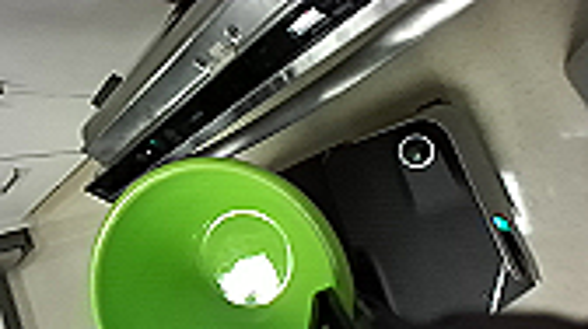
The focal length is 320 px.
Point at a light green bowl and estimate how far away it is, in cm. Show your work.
Position in the image: (180, 257)
Opposite edges: (96, 243), (337, 243)
Size in pixels = 337 - 96 = 241 px
True size ≈ 14.1 cm
Depth = focal length * true size / size in pixels = 320 * 14.1 / 241 = 18.7 cm
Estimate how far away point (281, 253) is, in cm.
20.0
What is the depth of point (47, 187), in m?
1.735
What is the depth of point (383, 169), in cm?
54.3
